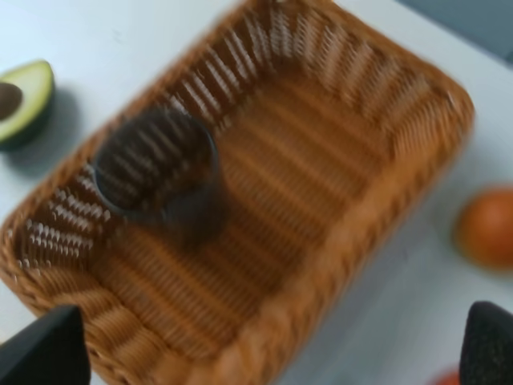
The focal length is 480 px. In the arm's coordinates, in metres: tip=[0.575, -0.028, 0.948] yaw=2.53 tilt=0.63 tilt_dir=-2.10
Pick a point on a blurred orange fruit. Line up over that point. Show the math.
Blurred orange fruit: at (488, 227)
Going straight down, the gripper lands at: (280, 314)
Error right in the image ≈ 0.138 m
Error up in the image ≈ 0.055 m
Image right, in the arm's axes = (cos(yaw), sin(yaw)) = (cos(2.53), sin(2.53)) = (-0.819, 0.574)
Image up, in the arm's axes = (-sin(yaw), cos(yaw)) = (-0.574, -0.819)
Move = error right × image right + error up × image up = 0.138 × (-0.819, 0.574) + 0.055 × (-0.574, -0.819) = (-0.145, 0.034) m
New position = tip + move = (0.575, -0.028) + (-0.145, 0.034) = (0.430, 0.006) m
Length of the move = √((-0.145)² + 0.034²) = 0.149 m
Lined up before moving (within 0.02 m)? 0.149 ≥ 0.02, so no
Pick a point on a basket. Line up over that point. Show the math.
Basket: at (377, 201)
Going straight down, the gripper lands at: (280, 314)
Error right in the image ≈ 0.064 m
Error up in the image ≈ 0.071 m
Image right, in the arm's axes = (cos(yaw), sin(yaw)) = (cos(2.53), sin(2.53)) = (-0.819, 0.574)
Image up, in the arm's axes = (-sin(yaw), cos(yaw)) = (-0.574, -0.819)
Move = error right × image right + error up × image up = 0.064 × (-0.819, 0.574) + 0.071 × (-0.574, -0.819) = (-0.093, -0.021) m
New position = tip + move = (0.575, -0.028) + (-0.093, -0.021) = (0.482, -0.049) m
Length of the move = √((-0.093)² + (-0.021)²) = 0.095 m
Lined up before moving (within 0.02 m)? 0.095 ≥ 0.02, so no
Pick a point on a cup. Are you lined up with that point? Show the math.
Cup: at (156, 164)
Going straight down, the gripper lands at: (280, 314)
Error right in the image ≈ -0.093 m
Error up in the image ≈ 0.111 m
Image right, in the arm's axes = (cos(yaw), sin(yaw)) = (cos(2.53), sin(2.53)) = (-0.819, 0.574)
Image up, in the arm's axes = (-sin(yaw), cos(yaw)) = (-0.574, -0.819)
Move = error right × image right + error up × image up = -0.093 × (-0.819, 0.574) + 0.111 × (-0.574, -0.819) = (0.012, -0.144) m
New position = tip + move = (0.575, -0.028) + (0.012, -0.144) = (0.587, -0.172) m
Length of the move = √(0.012² + (-0.144)²) = 0.144 m
Lined up (within 0.02 m)? 0.144 ≥ 0.02, so no
